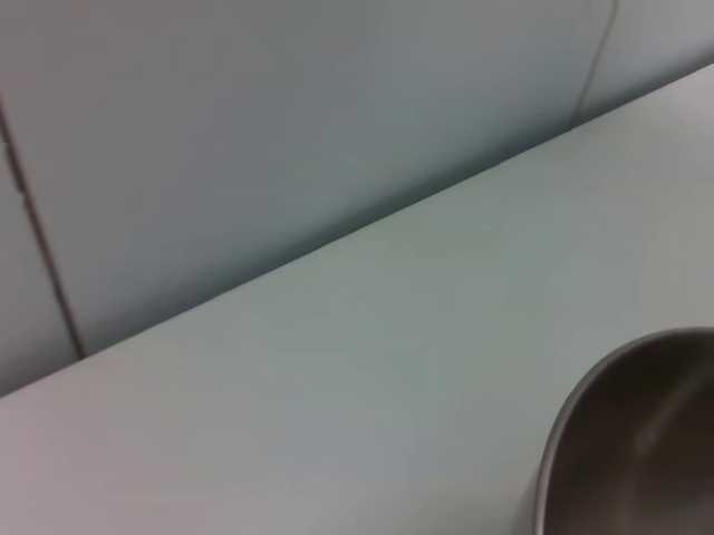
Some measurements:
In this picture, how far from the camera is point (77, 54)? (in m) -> That's 0.256 m.
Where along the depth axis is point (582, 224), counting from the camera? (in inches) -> Around 17.1 in.
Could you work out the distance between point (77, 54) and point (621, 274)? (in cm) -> I get 31.3 cm.
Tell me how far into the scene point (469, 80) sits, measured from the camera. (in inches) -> It's about 16.4 in away.
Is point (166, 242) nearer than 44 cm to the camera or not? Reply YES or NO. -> YES.
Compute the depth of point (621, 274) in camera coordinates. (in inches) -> The camera is 16.0 in from point (621, 274).
